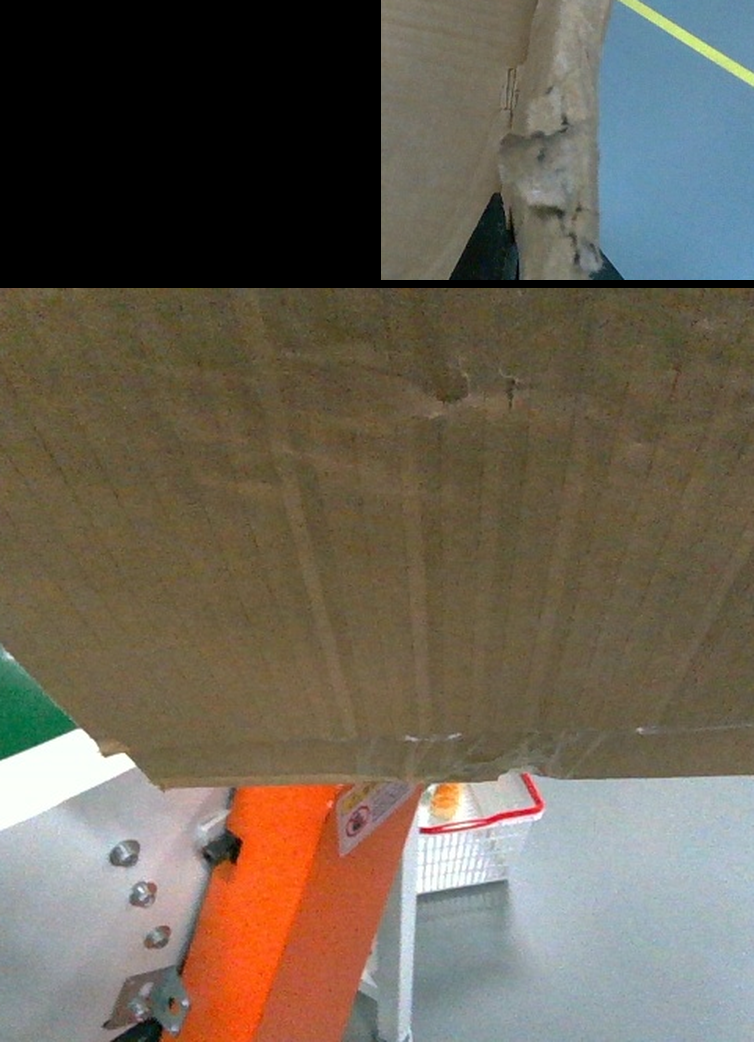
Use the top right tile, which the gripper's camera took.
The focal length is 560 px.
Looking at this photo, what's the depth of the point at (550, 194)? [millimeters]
80
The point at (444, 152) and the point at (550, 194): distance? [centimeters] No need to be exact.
17
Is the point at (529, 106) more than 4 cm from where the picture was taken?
Yep.
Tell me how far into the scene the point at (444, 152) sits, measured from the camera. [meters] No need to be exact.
0.24
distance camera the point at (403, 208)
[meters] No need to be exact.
0.23
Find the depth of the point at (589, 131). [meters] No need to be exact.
0.07
